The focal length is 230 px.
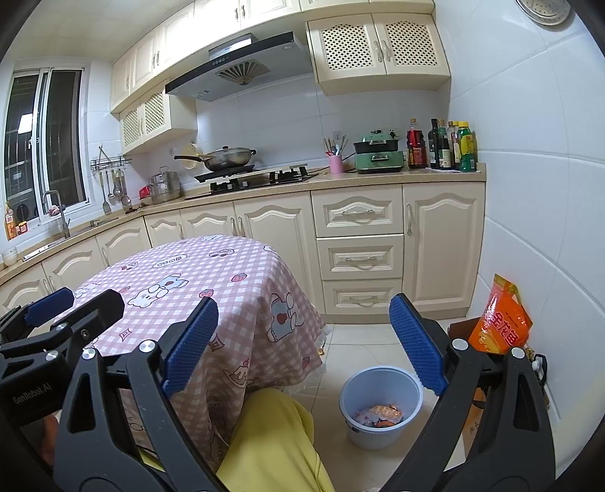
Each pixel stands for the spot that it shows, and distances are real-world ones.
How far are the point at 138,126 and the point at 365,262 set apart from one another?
203.0cm

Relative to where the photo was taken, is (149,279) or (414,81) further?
(414,81)

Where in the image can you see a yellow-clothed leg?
(272, 443)

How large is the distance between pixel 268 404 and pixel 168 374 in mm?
389

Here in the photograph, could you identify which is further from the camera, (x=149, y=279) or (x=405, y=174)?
(x=405, y=174)

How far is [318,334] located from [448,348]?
535mm

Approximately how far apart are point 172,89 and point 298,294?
1474mm

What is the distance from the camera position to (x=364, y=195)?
0.967 metres

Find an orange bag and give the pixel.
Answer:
[498,325]

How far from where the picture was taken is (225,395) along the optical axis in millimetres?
294

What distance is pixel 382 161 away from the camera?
100.5 cm

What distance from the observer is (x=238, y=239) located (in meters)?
0.609

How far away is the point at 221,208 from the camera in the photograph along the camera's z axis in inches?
46.08

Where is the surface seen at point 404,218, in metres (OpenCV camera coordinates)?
(0.437, -0.061, 0.950)

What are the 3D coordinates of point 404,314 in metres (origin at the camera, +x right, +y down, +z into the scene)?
(0.046, 0.037, 0.096)

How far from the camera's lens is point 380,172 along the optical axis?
3.424ft

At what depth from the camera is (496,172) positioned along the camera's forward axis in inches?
26.64

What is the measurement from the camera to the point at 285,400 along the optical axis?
0.368m

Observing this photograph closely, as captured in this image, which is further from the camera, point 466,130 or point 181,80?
point 181,80
